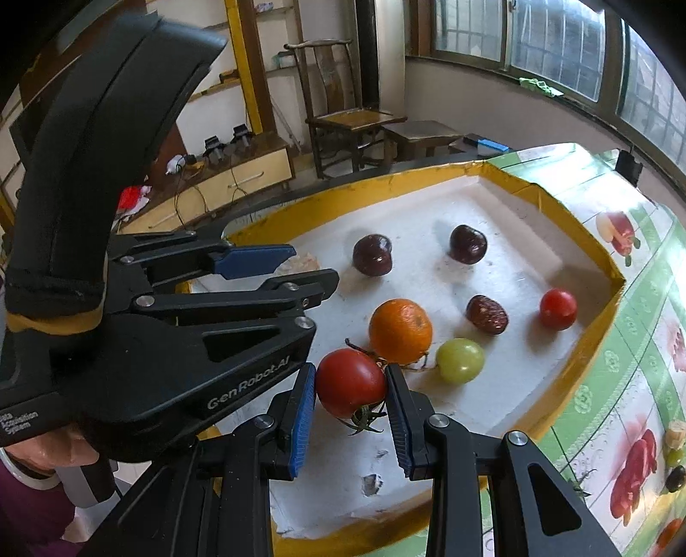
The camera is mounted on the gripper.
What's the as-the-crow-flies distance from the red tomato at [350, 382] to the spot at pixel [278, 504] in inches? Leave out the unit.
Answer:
3.3
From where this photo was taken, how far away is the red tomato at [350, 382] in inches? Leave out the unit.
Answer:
4.1
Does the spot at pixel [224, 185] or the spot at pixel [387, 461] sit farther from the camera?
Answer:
spot at pixel [224, 185]
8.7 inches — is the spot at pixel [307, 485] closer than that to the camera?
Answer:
Yes
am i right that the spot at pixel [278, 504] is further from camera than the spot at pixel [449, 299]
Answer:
No
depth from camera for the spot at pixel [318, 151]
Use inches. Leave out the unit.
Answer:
57.2
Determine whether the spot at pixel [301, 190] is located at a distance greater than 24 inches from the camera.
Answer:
No
